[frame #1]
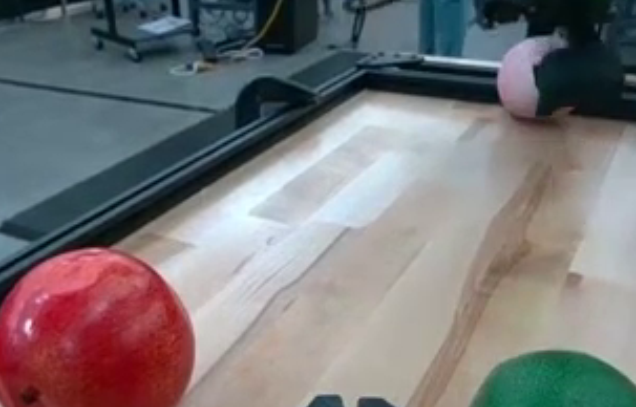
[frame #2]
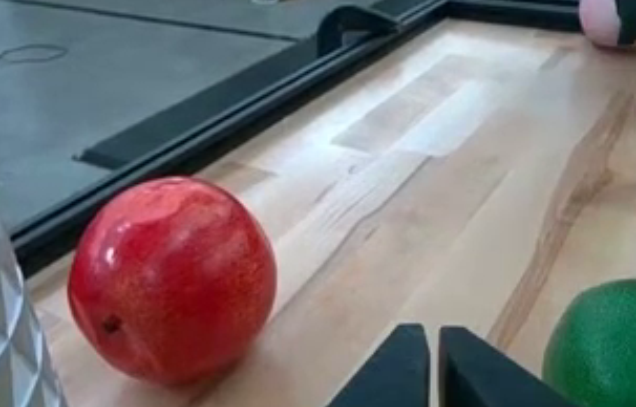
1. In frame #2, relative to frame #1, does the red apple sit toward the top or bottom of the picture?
Top.
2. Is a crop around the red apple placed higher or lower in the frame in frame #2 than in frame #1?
Higher.
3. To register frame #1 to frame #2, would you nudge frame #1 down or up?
Up.
